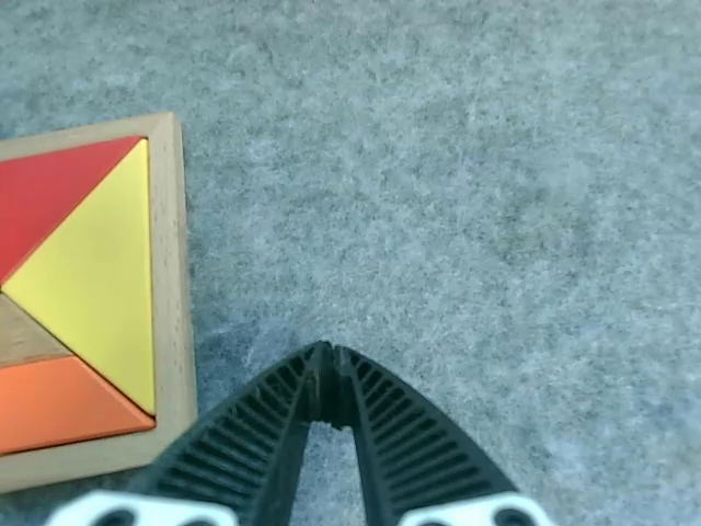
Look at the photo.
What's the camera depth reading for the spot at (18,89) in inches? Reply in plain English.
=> The spot at (18,89) lies at roughly 7.8 in from the camera.
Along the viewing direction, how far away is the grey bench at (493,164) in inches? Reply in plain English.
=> From the lens, the grey bench at (493,164) is about 7.0 in away.
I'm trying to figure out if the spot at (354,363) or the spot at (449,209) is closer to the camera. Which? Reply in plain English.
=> Weighing the spot at (354,363) against the spot at (449,209) for camera distance, the nearer is the spot at (354,363).
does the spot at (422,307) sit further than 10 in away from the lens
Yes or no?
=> no
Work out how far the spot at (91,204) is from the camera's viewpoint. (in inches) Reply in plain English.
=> The distance between the camera and the spot at (91,204) comes out to 6.6 in.
